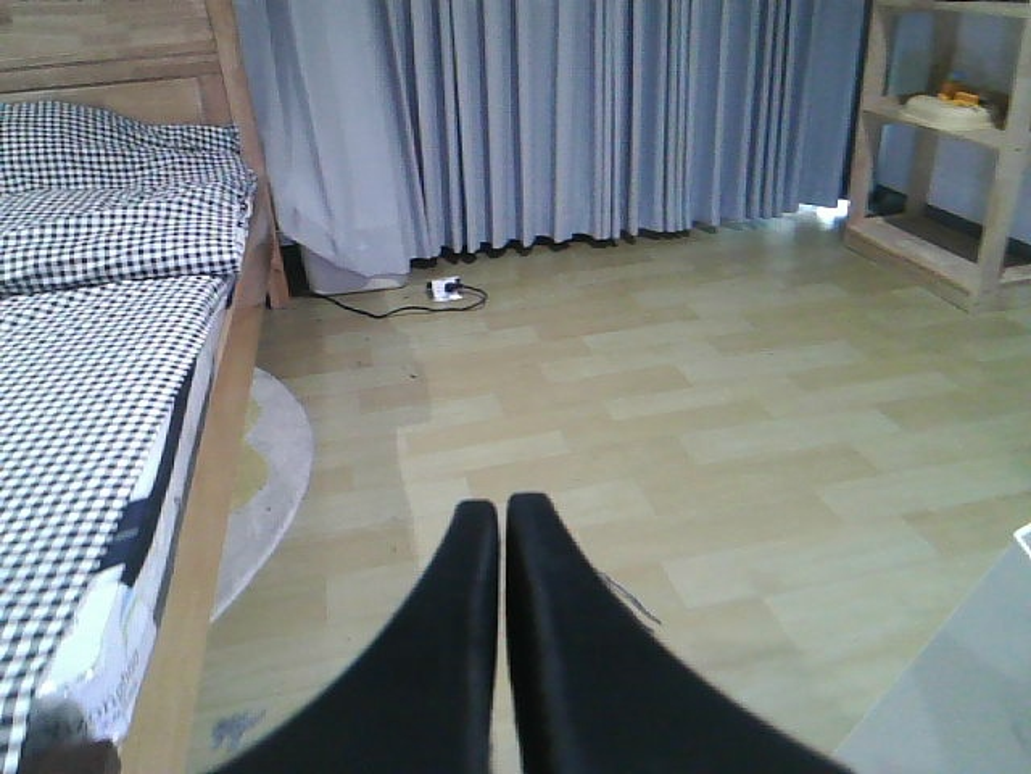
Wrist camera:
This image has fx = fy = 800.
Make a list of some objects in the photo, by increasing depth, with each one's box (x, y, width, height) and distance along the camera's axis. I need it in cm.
- black white checkered bedding: [0, 277, 226, 497], 115.6 cm
- black white checkered bedding: [0, 182, 250, 115], 145.2 cm
- round rug: [211, 369, 103, 252], 178.6 cm
- black white checkered bedding: [0, 102, 250, 92], 180.3 cm
- wooden bed: [0, 0, 288, 772], 195.8 cm
- wooden shelf: [863, 95, 168, 57], 249.3 cm
- gray curtain: [237, 0, 626, 276], 257.8 cm
- white power strip: [427, 276, 35, 26], 261.0 cm
- wooden shelf: [849, 216, 129, 76], 265.7 cm

